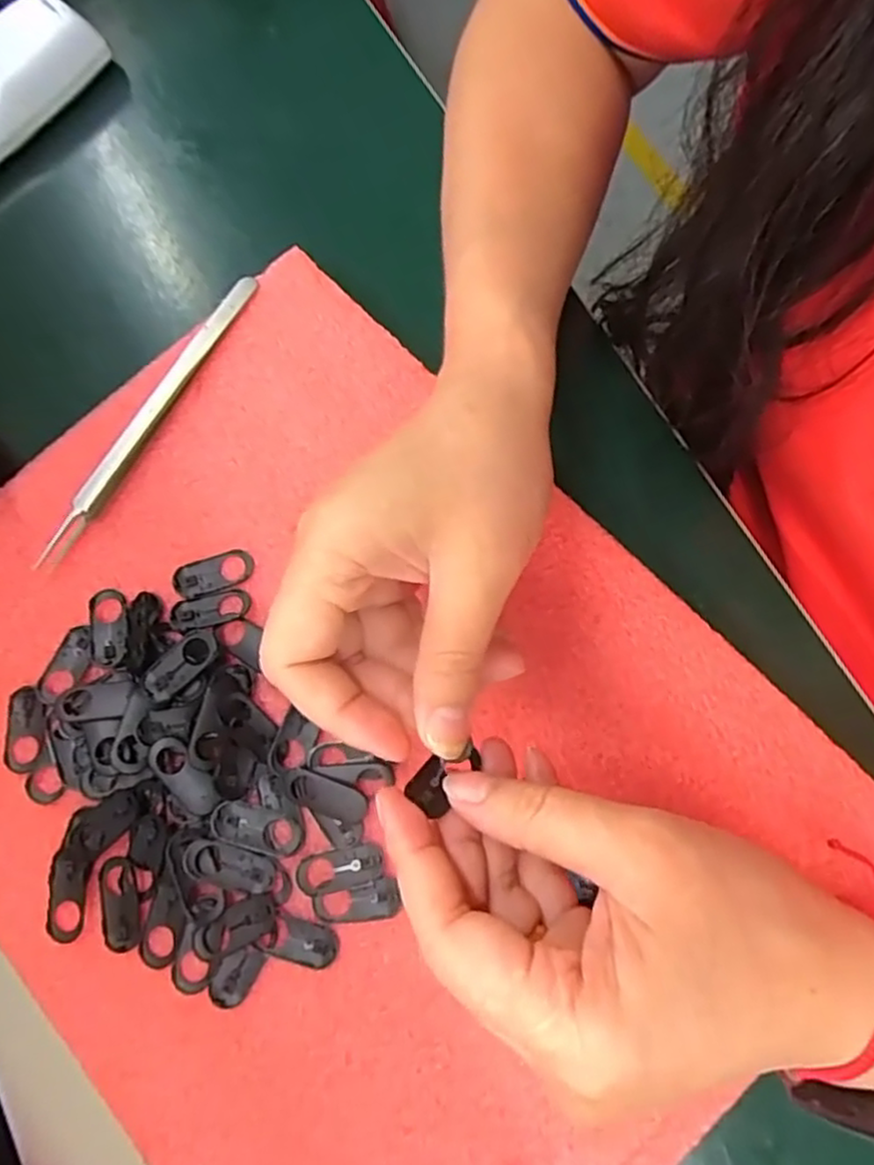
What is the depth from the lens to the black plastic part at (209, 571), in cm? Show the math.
Edge pixels: (173, 587), (254, 561)
Actual size across the line of sight ≈ 3.3 cm
Apparent size = √((254 - 173)² + (587 - 561)²) = 85 px
Focal length ≈ 710 px
Distance = focal length × actual size / apparent size = 710 × 3.3 / 85 = 27.6 cm
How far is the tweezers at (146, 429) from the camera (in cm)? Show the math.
Edge pixels: (250, 277), (40, 567)
Actual size across the line of sight ≈ 15.0 cm
Apparent size = √((250 - 40)² + (567 - 277)²) = 358 px
Distance = focal length × actual size / apparent size = 710 × 15.0 / 358 = 29.7 cm
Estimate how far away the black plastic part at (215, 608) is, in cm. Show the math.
Edge pixels: (169, 621), (251, 600)
Actual size across the line of sight ≈ 3.3 cm
Apparent size = √((251 - 169)² + (621 - 600)²) = 85 px
Distance = focal length × actual size / apparent size = 710 × 3.3 / 85 = 27.6 cm
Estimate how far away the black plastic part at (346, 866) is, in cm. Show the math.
Edge pixels: (296, 880), (384, 861)
Actual size across the line of sight ≈ 3.2 cm
Apparent size = √((384 - 296)² + (880 - 861)²) = 90 px
Distance = focal length × actual size / apparent size = 710 × 3.2 / 90 = 25.2 cm
